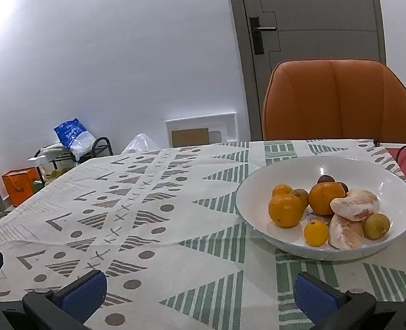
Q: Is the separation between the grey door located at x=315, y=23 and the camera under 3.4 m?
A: Yep
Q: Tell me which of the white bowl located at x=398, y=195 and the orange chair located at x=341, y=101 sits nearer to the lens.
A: Looking at the white bowl located at x=398, y=195 and the orange chair located at x=341, y=101, the camera sits closer to the white bowl.
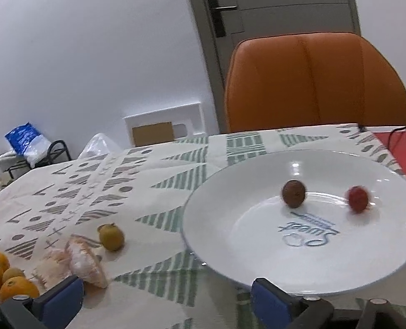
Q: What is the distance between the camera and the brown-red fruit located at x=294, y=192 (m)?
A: From the viewpoint of this photo, the brown-red fruit located at x=294, y=192 is 0.278 m away.
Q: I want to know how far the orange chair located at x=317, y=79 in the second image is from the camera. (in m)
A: Seen from the camera, the orange chair located at x=317, y=79 in the second image lies at a depth of 0.713 m.
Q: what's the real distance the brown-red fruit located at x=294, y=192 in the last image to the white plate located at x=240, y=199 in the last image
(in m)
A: The straight-line distance between the brown-red fruit located at x=294, y=192 in the last image and the white plate located at x=240, y=199 in the last image is 0.052 m.
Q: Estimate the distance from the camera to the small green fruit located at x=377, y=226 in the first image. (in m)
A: The small green fruit located at x=377, y=226 in the first image has a depth from the camera of 0.238 m.
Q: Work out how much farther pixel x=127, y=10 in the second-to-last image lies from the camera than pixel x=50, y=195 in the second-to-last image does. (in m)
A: The difference in camera distance, pixel x=127, y=10 in the second-to-last image minus pixel x=50, y=195 in the second-to-last image, is 1.109 m.
